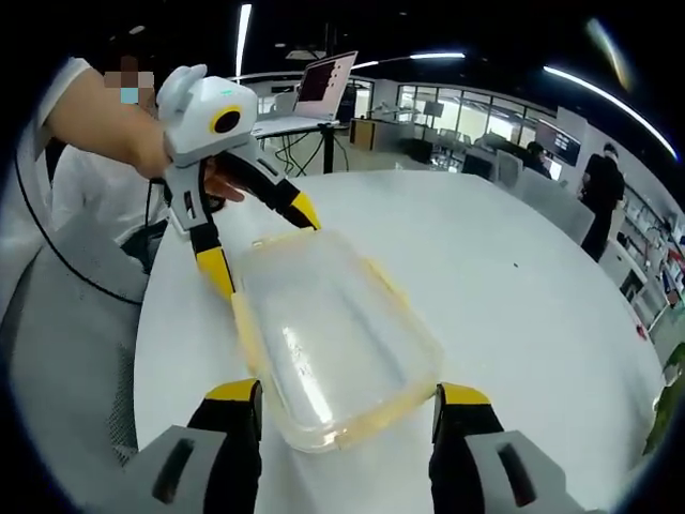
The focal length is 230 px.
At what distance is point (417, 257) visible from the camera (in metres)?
0.317

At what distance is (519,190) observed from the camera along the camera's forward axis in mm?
803

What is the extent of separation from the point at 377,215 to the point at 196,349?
358 mm

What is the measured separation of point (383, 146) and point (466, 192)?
14.494 feet

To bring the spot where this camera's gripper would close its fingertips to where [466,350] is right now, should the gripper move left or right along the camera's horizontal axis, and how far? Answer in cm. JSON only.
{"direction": "right", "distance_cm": 11.8}

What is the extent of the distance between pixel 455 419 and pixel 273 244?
191 mm

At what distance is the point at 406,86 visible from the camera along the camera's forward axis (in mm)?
4417

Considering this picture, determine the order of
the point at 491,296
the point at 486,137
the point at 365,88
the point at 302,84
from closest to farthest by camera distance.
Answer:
1. the point at 491,296
2. the point at 302,84
3. the point at 486,137
4. the point at 365,88

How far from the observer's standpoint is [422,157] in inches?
158.81

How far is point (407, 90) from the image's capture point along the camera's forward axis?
14.594 ft

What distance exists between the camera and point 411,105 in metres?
4.475

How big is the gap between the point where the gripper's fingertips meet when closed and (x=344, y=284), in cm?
8.1

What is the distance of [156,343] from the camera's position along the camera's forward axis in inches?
7.11

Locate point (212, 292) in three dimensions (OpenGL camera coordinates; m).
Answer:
(-0.162, -0.025, -0.245)

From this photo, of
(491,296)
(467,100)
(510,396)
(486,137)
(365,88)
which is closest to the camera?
(510,396)

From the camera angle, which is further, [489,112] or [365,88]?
[365,88]

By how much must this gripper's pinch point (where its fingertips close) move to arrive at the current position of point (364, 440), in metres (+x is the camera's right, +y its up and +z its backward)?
(0.005, -0.076, -0.012)

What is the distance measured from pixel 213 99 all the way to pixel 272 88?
6103mm

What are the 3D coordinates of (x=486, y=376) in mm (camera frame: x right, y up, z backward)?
(145, -106, -178)

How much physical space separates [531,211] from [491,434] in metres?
0.871

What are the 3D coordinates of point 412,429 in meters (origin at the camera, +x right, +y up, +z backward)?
(0.057, -0.129, -0.145)

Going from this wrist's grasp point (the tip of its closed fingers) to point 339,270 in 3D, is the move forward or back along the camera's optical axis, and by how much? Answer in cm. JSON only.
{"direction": "forward", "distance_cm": 7.3}

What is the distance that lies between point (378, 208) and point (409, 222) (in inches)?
2.86

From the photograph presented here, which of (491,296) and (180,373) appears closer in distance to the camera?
(180,373)

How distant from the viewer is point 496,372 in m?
0.180

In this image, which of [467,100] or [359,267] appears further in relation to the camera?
[467,100]

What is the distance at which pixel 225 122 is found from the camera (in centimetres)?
12.9
